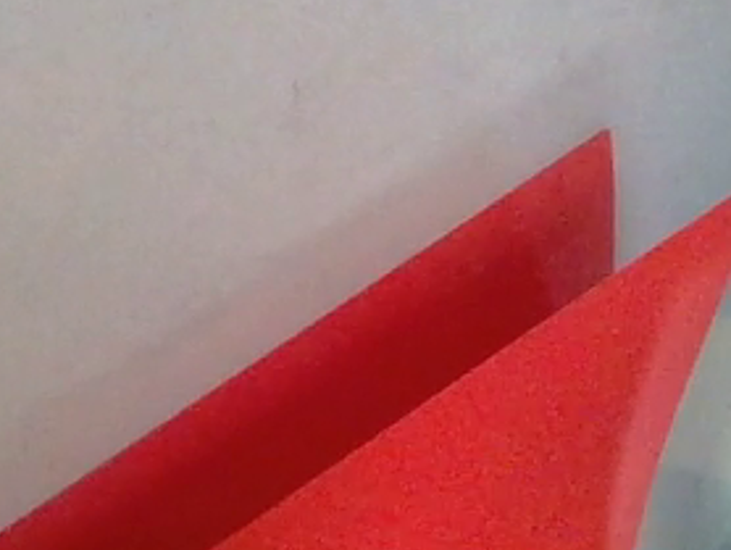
How far does the camera sit from the spot at 232,456?

It's roughly 83 millimeters from the lens.

Report the depth value at the spot at 188,198.

It's about 75 millimeters away.

Distance from the spot at 188,198 to the spot at 232,456?

About 22 millimeters apart.

The spot at 582,230 to the spot at 577,519, how far?

That's roughly 39 millimeters.

nearer the camera? the spot at 109,275 or the spot at 577,519

The spot at 109,275 is nearer.

How much farther into the scene does the spot at 687,217 lie than the spot at 306,185?

About 68 millimeters.

distance from camera to the spot at 582,230?

That's 125 millimeters.

What distance is there between the spot at 306,185 and the spot at 687,217?

About 85 millimeters.

